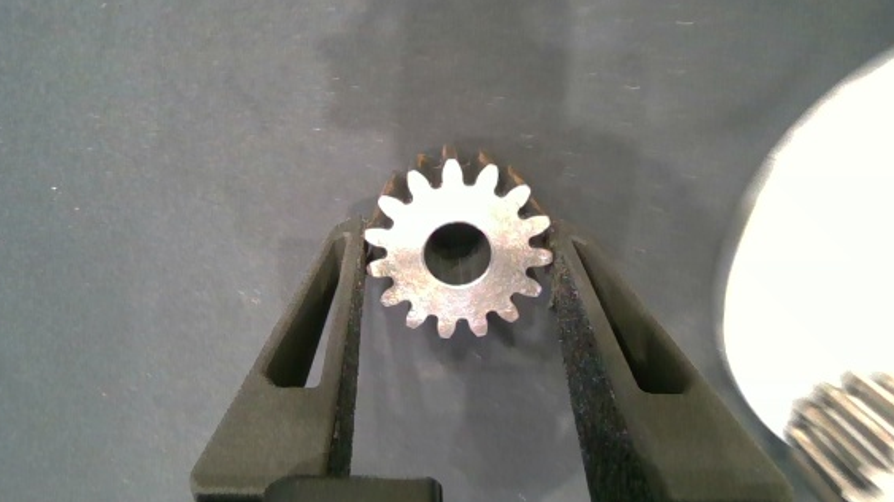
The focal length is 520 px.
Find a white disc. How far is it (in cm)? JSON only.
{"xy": [826, 261], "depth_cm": 13.6}
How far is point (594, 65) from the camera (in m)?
0.127
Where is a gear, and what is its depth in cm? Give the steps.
Position in the image: (459, 259)
Endpoints: (451, 159), (465, 317)
Size in pixels = √((465 − 451)² + (317 − 159)²) = 159 px
Actual size ≈ 3.9 cm
Distance from the camera = focal length × actual size ÷ size in pixels = 520 × 3.9 ÷ 159 = 12.8 cm
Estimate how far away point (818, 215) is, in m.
0.132
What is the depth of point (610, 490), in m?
0.080
